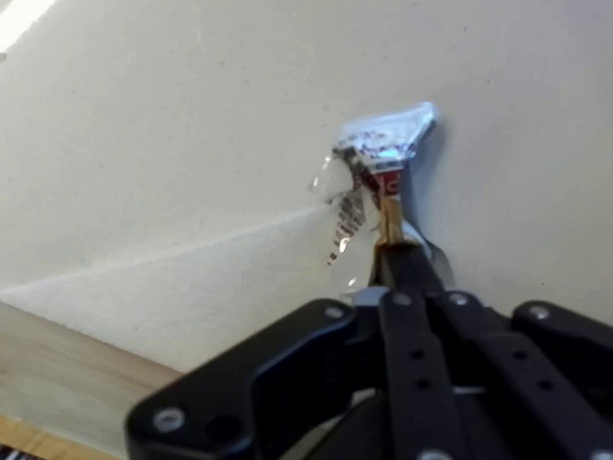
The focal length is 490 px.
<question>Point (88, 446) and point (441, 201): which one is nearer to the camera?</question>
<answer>Point (88, 446).</answer>
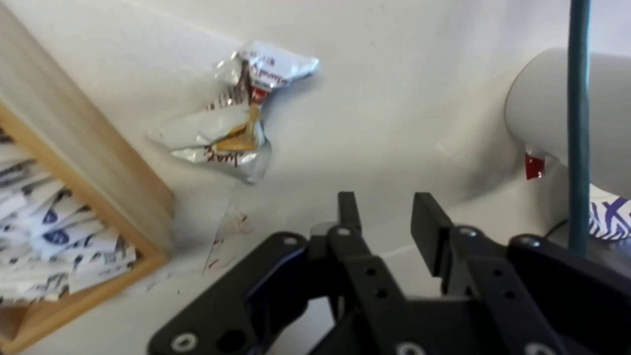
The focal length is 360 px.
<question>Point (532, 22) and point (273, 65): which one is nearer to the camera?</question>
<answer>Point (273, 65).</answer>
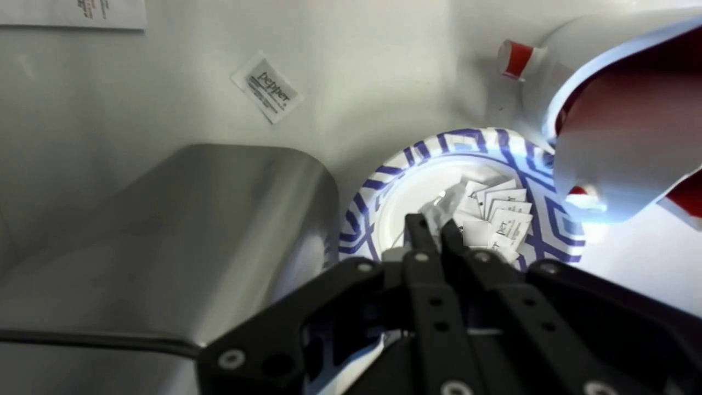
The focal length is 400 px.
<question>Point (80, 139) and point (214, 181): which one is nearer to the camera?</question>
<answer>Point (214, 181).</answer>
